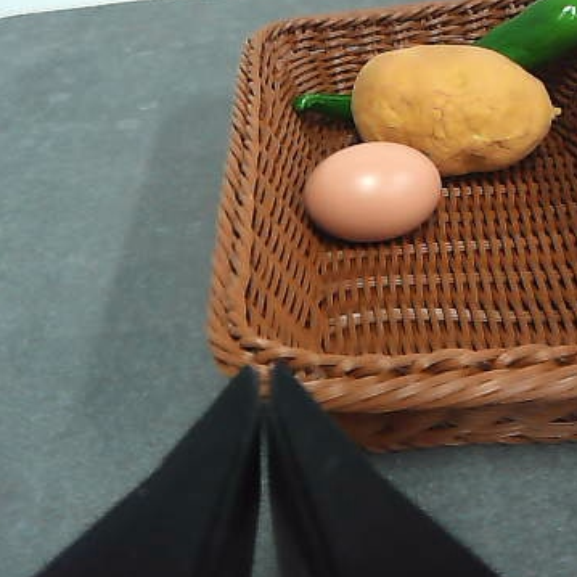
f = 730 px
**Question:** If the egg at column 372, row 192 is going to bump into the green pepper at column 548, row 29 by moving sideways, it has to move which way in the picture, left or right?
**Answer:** Right.

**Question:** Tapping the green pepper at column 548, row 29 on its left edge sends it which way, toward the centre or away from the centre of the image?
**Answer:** Away from the centre.

